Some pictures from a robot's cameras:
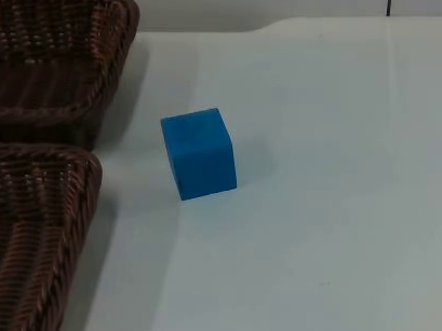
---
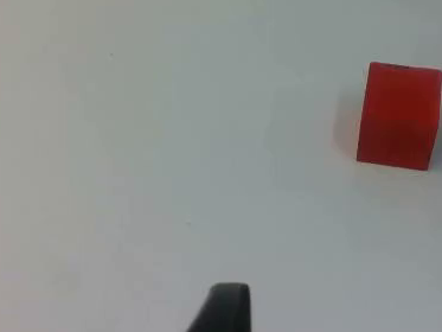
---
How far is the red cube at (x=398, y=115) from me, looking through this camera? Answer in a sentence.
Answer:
The picture puts the red cube at (x=398, y=115) at a depth of 459 millimetres.
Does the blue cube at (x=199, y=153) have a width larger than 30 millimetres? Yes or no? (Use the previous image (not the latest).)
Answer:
Yes
